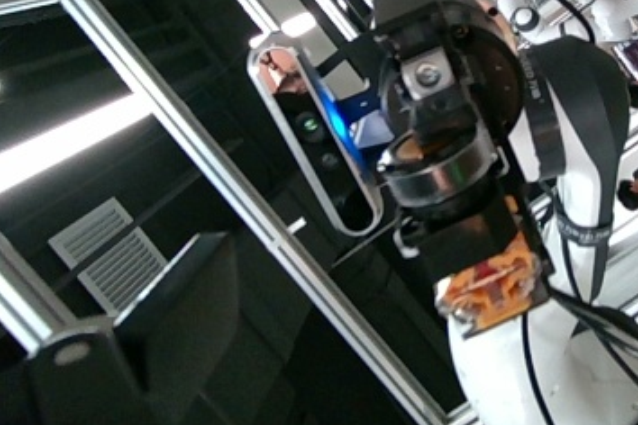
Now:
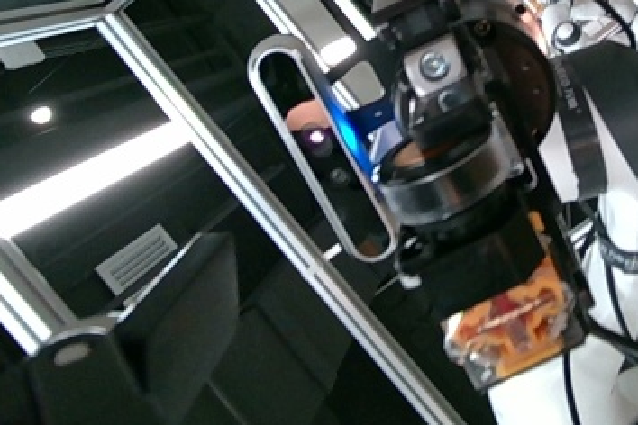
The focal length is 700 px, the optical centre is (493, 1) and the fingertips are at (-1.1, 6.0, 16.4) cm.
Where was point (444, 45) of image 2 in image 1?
[436, 57]
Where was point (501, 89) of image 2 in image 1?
[480, 89]
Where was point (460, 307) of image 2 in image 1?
[449, 272]
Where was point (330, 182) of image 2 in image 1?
[322, 165]
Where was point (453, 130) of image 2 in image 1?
[446, 131]
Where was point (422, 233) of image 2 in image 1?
[419, 213]
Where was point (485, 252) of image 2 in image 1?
[470, 229]
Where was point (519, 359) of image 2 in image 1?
[496, 314]
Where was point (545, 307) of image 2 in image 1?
[517, 272]
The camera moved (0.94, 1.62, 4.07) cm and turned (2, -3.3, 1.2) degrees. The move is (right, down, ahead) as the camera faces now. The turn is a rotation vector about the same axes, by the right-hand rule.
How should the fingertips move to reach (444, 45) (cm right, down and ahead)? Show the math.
Same point in image 1: (436, 57)
Lens distortion: small
Corrected for the turn = (436, 57) rotated by (-2, 3.3, -1.2) degrees = (478, 82)
Parallax in y = 82 - 45 = 37 px
Pixels from centre = 82 - 1 = 81 px
Depth = (focal length * move down - pixels from centre * move ahead) / parallax = (700 * 1.62 - 81 * 4.07) / 37 = (1134 - 329.67) / 37 = 804.33 / 37 = 21.7 cm
Right of the camera = (x - centre x) * depth / focal length = (444 - 493) * 21.7 / 700 = -1.5 cm
Down from the camera = (y - centre y) * depth / focal length = (45 - 1) * 21.7 / 700 = 1.4 cm
From the fingertips = (right, down, depth) - fingertips = (-1.5, 1.4, 21.7) - (-1.1, 6.0, 16.4) = (-0.4, -4.6, 5.3) cm
Would closing now pinch that exact spot? no
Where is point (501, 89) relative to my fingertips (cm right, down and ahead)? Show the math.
Same point in image 1: (480, 89)
Lens distortion: small
Corrected for the turn = (480, 89) rotated by (-2, 3.3, -1.2) degrees = (522, 114)
Parallax in y = 114 - 89 = 25 px
Pixels from centre = 114 - 1 = 113 px
Depth = (focal length * move down - pixels from centre * move ahead) / parallax = (700 * 1.62 - 113 * 4.07) / 25 = (1134 - 459.91) / 25 = 674.09 / 25 = 27.0 cm
Right of the camera = (x - centre x) * depth / focal length = (501 - 493) * 27.0 / 700 = 0.3 cm
Down from the camera = (y - centre y) * depth / focal length = (89 - 1) * 27.0 / 700 = 3.4 cm
From the fingertips = (right, down, depth) - fingertips = (0.3, 3.4, 27.0) - (-1.1, 6.0, 16.4) = (1.4, -2.6, 10.6) cm
Would closing now pinch that exact spot? no
